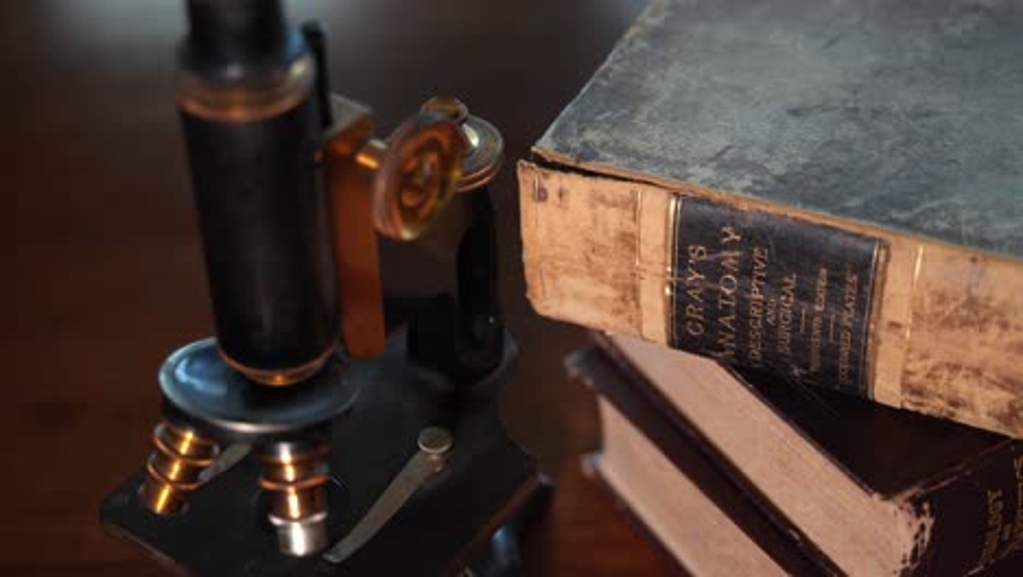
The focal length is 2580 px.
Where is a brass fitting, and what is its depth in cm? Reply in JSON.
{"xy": [175, 468], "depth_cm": 75.1}
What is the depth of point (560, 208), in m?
0.809
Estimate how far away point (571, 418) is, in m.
0.936
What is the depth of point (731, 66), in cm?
85.0
